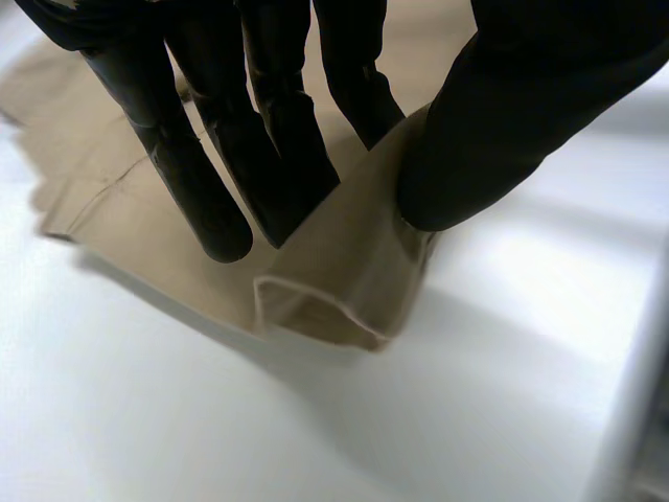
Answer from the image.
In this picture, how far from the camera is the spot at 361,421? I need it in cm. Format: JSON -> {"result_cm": 23.7}
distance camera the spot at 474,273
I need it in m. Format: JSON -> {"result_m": 0.260}
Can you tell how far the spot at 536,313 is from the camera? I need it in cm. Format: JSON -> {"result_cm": 24.3}
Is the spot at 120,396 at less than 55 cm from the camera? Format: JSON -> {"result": true}
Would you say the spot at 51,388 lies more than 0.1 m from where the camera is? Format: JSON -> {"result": true}
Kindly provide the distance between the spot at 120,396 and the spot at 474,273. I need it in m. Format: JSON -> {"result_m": 0.246}
